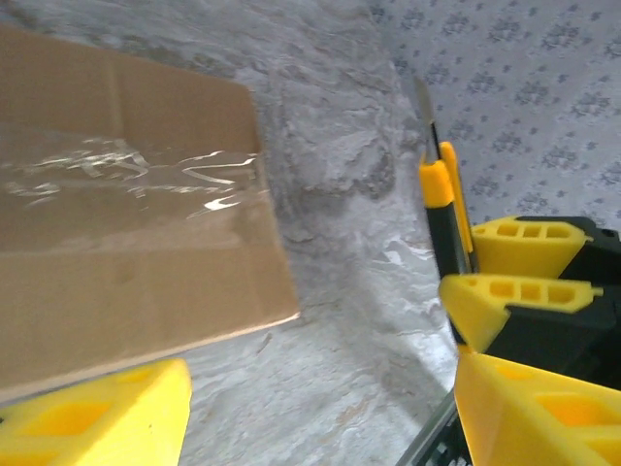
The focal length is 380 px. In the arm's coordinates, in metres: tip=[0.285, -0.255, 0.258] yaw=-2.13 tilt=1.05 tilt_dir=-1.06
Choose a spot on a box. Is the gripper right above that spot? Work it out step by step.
Box: at (143, 254)
Going straight down, the gripper lands at: (99, 391)
Error right in the picture ≈ -0.028 m (as if seen from straight overhead; perspective puts the point's pixel right of the landing spot)
Error up in the picture ≈ 0.046 m
Picture right, in the arm's axes = (cos(yaw), sin(yaw)) = (cos(-2.13), sin(-2.13)) = (-0.531, -0.848)
Picture up, in the arm's axes = (-sin(yaw), cos(yaw)) = (0.848, -0.531)
Move = error right * picture right + error up * picture up = -0.028 * (-0.531, -0.848) + 0.046 * (0.848, -0.531) = (0.054, -0.001) m
Target = tip + move = (0.285, -0.255) + (0.054, -0.001) = (0.339, -0.256) m
Length of the move = sqrt(0.054^2 + (-0.001)^2) = 0.054 m
Lined up (within 0.02 m)? 0.054 >= 0.02, so no
